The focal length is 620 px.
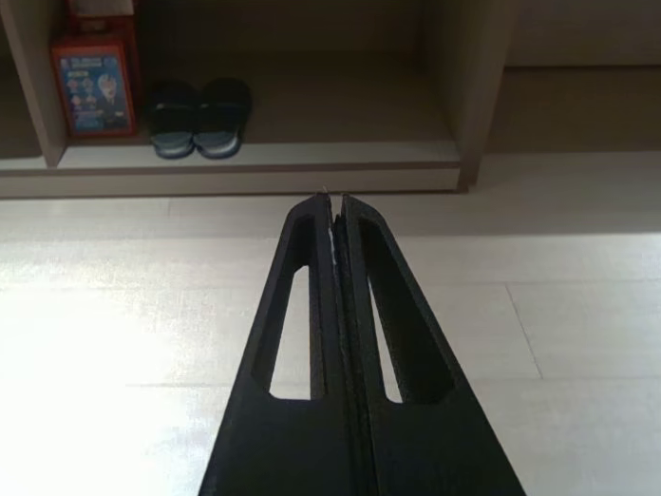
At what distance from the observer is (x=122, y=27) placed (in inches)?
46.29

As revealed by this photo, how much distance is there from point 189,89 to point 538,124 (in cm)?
79.5

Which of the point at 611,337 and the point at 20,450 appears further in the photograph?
the point at 611,337

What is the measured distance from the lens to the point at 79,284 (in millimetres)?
1024

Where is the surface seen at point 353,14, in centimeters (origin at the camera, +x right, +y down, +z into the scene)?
(5.5, -56.5, 149.5)

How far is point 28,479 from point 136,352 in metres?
0.231

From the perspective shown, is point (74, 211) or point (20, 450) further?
point (74, 211)

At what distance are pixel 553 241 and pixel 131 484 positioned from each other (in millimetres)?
826

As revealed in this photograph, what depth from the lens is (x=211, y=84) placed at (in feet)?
4.400

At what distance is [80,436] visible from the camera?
0.814m

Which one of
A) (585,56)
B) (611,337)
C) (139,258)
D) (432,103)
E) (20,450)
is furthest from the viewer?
(585,56)

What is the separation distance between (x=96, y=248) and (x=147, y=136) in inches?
10.43

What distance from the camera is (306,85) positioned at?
141.6 cm

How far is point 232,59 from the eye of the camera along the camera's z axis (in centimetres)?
149.1

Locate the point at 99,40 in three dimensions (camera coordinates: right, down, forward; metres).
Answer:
(-0.432, -0.389, 1.118)

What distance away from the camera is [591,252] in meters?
1.148

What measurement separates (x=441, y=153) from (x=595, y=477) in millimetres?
644

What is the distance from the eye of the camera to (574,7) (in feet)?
5.127

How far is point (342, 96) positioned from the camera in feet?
4.521

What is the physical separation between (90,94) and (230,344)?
1.913 ft

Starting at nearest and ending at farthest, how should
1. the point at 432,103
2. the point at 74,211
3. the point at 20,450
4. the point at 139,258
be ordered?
the point at 20,450
the point at 139,258
the point at 74,211
the point at 432,103

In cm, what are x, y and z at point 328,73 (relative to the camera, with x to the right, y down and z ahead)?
(-0.7, -41.3, 145.8)
